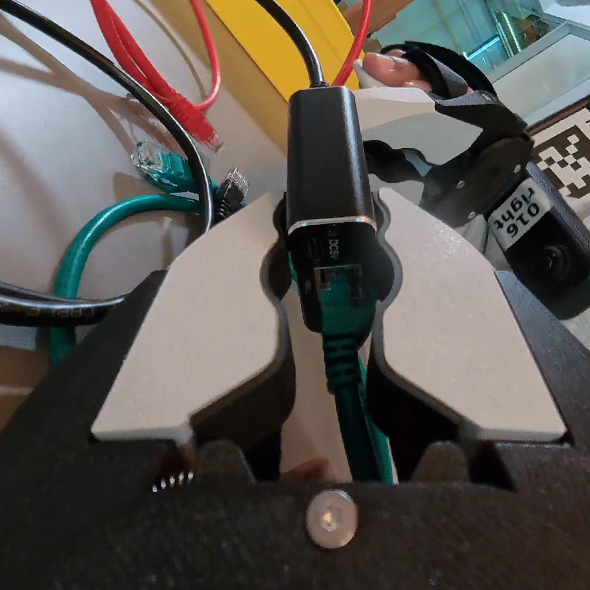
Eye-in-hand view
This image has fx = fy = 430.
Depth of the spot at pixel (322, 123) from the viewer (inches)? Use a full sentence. The estimated depth of the spot at pixel (322, 123) from the camera is 4.5 inches.
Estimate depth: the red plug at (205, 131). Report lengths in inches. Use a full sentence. The photo places the red plug at (205, 131) at a depth of 9.1 inches.
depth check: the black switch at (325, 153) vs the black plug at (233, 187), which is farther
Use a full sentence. For the black switch at (325, 153) versus the black plug at (233, 187), the deeper object is the black plug.
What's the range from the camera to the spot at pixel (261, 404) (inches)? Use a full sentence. From the viewpoint of this photo, the spot at pixel (261, 404) is 3.0 inches away.
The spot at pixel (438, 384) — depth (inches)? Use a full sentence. The photo places the spot at pixel (438, 384) at a depth of 2.8 inches.
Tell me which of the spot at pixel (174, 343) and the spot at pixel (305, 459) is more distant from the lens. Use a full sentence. Comparing the spot at pixel (174, 343) with the spot at pixel (305, 459), the object at greater depth is the spot at pixel (305, 459).
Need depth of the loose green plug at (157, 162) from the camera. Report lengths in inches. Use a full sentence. The loose green plug at (157, 162) is at a depth of 7.4 inches.
